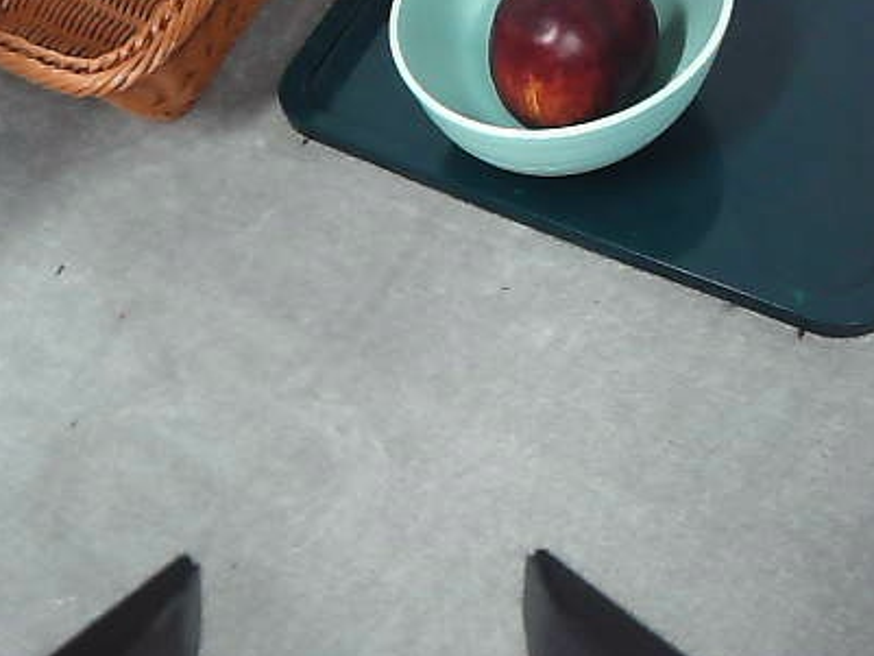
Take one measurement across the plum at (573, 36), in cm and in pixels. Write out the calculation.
Real span ≈ 5.9 cm
Edges: (491, 64), (652, 11)
Apparent span = √((652 − 491)² + (64 − 11)²) = 169 px
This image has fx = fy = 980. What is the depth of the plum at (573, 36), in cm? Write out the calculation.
Distance = focal length × real span / apparent span = 980 × 5.9 / 169 = 34.2 cm
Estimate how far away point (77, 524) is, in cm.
38.0
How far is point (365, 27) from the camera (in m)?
0.451
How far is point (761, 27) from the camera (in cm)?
39.2
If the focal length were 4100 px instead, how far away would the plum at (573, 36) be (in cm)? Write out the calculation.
Distance = focal length × real span / apparent span = 4100 × 5.9 / 169 = 143.1 cm
